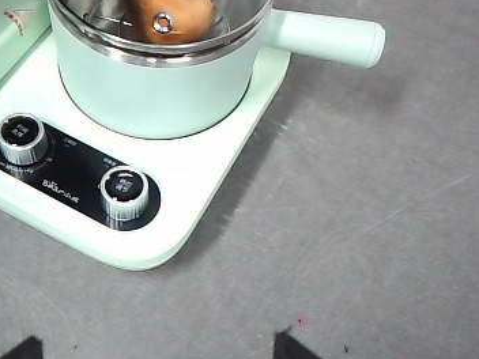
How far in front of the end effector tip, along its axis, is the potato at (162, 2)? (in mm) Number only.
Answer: 331
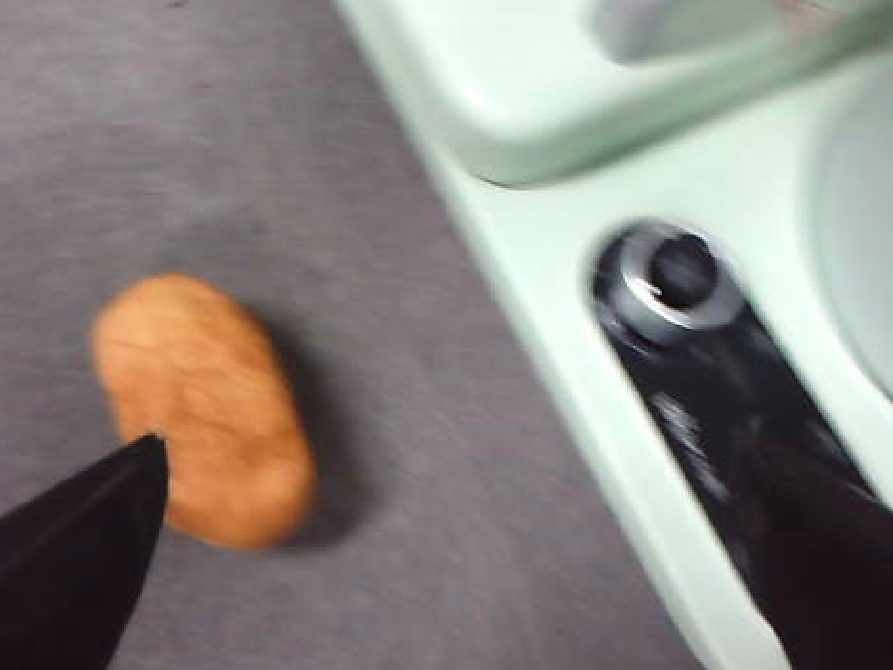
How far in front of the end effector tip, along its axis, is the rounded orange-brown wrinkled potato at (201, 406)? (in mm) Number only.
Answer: 116
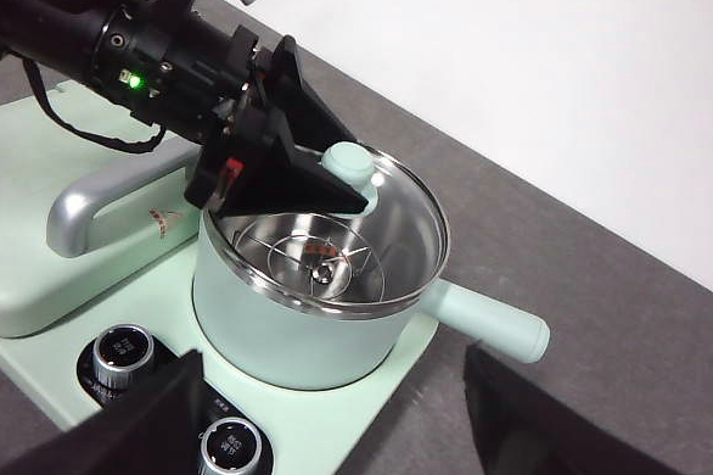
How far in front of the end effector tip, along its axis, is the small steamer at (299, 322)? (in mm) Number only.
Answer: 158
